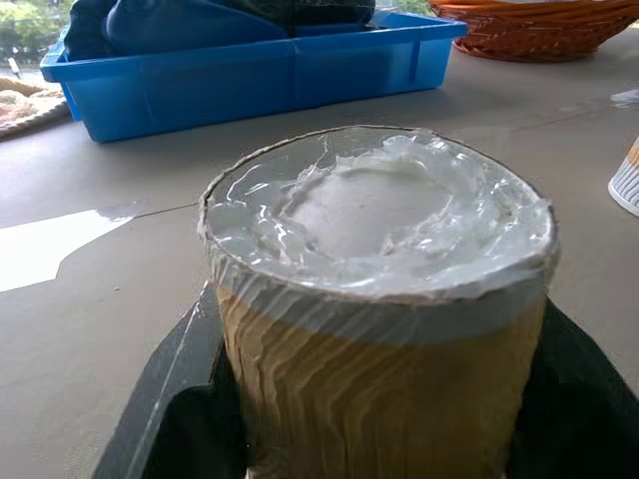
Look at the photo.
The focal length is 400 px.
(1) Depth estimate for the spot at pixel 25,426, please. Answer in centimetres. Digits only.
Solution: 11.2
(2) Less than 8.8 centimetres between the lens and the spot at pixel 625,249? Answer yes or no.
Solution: No.
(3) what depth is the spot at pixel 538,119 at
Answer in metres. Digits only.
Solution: 0.322
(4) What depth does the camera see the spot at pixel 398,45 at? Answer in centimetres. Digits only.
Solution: 34.1
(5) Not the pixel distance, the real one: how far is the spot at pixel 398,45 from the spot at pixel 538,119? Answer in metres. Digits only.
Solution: 0.134
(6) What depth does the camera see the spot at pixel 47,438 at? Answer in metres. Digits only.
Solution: 0.109
